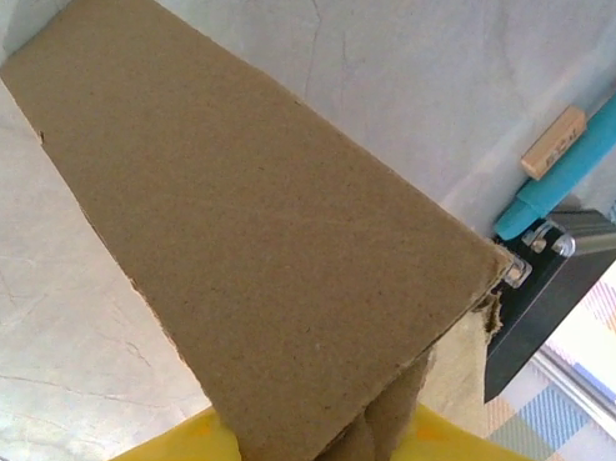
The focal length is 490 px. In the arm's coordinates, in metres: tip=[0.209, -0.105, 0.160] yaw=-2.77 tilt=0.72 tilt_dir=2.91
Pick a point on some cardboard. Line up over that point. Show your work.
Cardboard: at (301, 275)
Where the gripper would land: (69, 98)
Error right in the image ≈ 0.009 m
Error up in the image ≈ 0.024 m (as if seen from straight overhead; perspective puts the point's pixel below the landing spot)
Image right, in the arm's axes = (cos(yaw), sin(yaw)) = (cos(-2.77), sin(-2.77)) = (-0.932, -0.363)
Image up, in the arm's axes = (-sin(yaw), cos(yaw)) = (0.363, -0.932)
Move = error right · image right + error up · image up = 0.009 · (-0.932, -0.363) + 0.024 · (0.363, -0.932) = (0.000, -0.026) m
Goal = tip + move = (0.209, -0.105) + (0.000, -0.026) = (0.209, -0.131) m
Distance to move = √(0.000² + (-0.026)²) = 0.026 m
Lined up already (within 0.02 m)? 0.026 ≥ 0.02, so no
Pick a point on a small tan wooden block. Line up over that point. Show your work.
Small tan wooden block: at (549, 149)
Where the gripper would land: (69, 98)
Error right in the image ≈ 0.338 m
Error up in the image ≈ -0.155 m
Image right, in the arm's axes = (cos(yaw), sin(yaw)) = (cos(-2.77), sin(-2.77)) = (-0.932, -0.363)
Image up, in the arm's axes = (-sin(yaw), cos(yaw)) = (0.363, -0.932)
Move = error right · image right + error up · image up = 0.338 · (-0.932, -0.363) + (-0.155) · (0.363, -0.932) = (-0.371, 0.022) m
Goal = tip + move = (0.209, -0.105) + (-0.371, 0.022) = (-0.162, -0.083) m
Distance to move = √((-0.371)² + 0.022²) = 0.372 m
Lined up already (within 0.02 m)? 0.372 ≥ 0.02, so no
